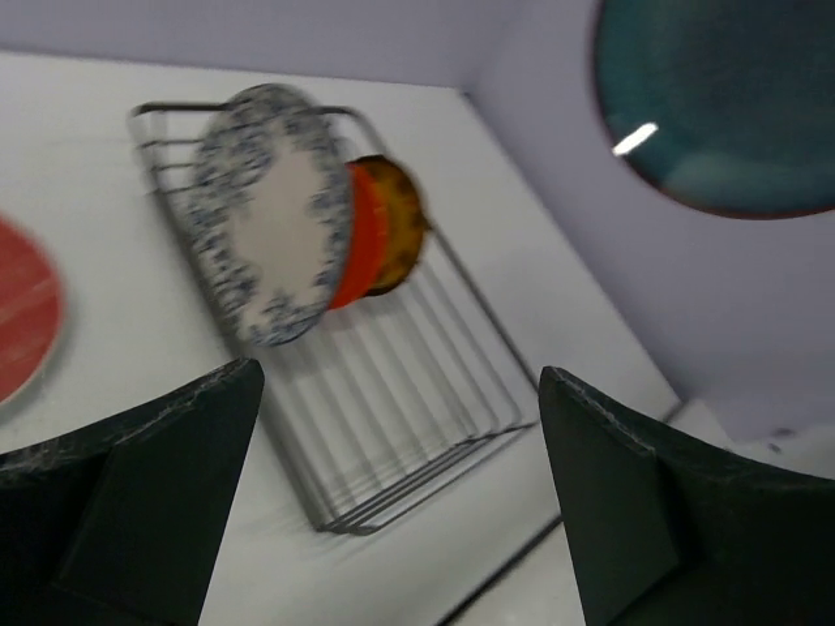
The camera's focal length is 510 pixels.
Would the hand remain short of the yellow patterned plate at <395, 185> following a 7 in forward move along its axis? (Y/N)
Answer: Y.
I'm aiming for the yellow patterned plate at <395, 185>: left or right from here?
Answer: Left.
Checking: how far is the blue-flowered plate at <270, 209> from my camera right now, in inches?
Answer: 17 in.
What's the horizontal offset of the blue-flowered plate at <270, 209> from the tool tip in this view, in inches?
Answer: Left by 5 in.
